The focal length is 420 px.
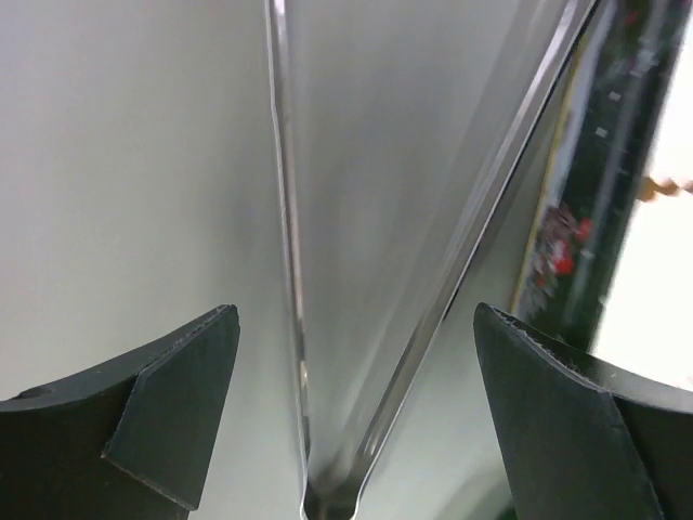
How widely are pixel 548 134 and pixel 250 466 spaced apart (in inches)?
7.07

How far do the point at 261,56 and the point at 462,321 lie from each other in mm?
126

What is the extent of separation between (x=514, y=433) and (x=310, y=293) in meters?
0.09

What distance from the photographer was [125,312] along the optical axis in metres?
0.17

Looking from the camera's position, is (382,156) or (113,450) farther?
(382,156)

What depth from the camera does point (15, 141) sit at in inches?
6.48

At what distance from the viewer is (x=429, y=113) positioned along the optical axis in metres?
0.15

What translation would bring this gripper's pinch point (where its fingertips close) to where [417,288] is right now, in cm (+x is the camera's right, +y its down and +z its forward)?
(2.5, -0.8, 1.6)

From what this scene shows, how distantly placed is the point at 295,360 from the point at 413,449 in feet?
0.20

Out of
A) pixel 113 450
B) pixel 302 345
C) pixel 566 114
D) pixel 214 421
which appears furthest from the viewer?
pixel 302 345

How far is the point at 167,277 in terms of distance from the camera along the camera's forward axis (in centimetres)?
17.0

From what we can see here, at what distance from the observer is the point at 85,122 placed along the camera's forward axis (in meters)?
0.16

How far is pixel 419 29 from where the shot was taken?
0.15m

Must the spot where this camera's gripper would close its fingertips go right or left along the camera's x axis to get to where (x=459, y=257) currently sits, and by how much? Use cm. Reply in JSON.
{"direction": "right", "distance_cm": 4.0}

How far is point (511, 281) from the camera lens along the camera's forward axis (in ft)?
0.54

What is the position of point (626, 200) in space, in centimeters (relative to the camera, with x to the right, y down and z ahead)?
(7.5, -1.6, 11.5)

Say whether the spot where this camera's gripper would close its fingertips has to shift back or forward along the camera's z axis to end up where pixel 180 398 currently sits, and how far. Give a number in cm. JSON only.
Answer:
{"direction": "back", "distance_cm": 4.7}

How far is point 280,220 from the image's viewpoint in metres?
0.16

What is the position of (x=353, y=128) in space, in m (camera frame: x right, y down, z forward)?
(0.001, -0.049, 0.157)

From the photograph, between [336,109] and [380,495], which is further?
[380,495]

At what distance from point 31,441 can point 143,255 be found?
0.12 metres

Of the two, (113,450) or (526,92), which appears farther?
(526,92)

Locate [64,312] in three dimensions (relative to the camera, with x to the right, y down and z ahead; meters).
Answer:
(-0.120, 0.022, 0.175)

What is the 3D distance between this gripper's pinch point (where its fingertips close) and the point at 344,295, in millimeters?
19

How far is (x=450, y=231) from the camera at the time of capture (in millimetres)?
161

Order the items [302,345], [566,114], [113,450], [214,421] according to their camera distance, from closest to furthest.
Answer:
[113,450], [214,421], [566,114], [302,345]
